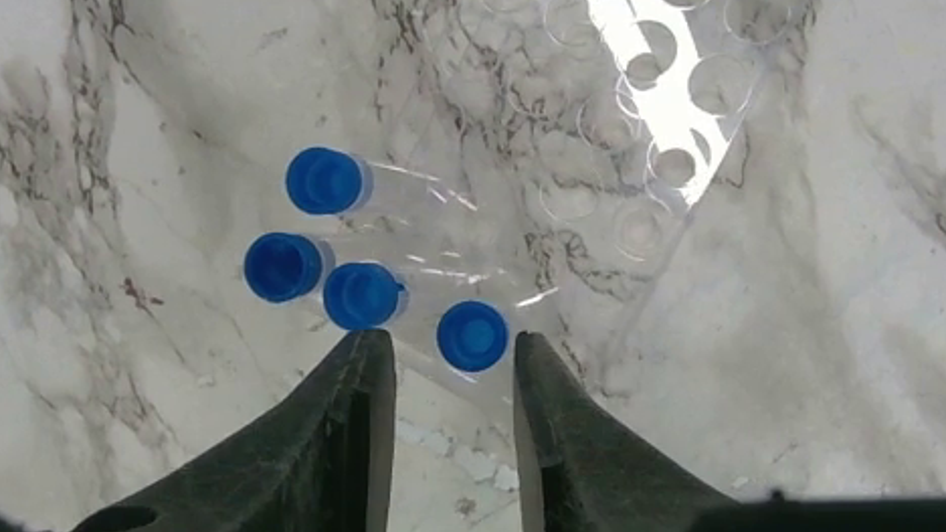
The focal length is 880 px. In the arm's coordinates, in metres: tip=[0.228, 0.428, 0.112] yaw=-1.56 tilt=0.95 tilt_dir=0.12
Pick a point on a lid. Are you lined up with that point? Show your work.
Lid: at (474, 324)
Going straight down, the gripper lands at: (461, 346)
Gap right in the picture ≈ 0.002 m
Gap up in the picture ≈ 0.004 m
Picture right, in the arm's axes = (cos(yaw), sin(yaw)) = (cos(-1.56), sin(-1.56)) = (0.011, -1.000)
Picture up, in the arm's axes = (-sin(yaw), cos(yaw)) = (1.000, 0.011)
Move = gap right * picture right + gap up * picture up = 0.002 * (0.011, -1.000) + 0.004 * (1.000, 0.011) = (0.004, -0.002) m
Target = tip + move = (0.228, 0.428) + (0.004, -0.002) = (0.232, 0.426) m
Length of the move = sqrt(0.004^2 + (-0.002)^2) = 0.004 m
Lined up (within 0.02 m)? 0.004 < 0.02, so yes
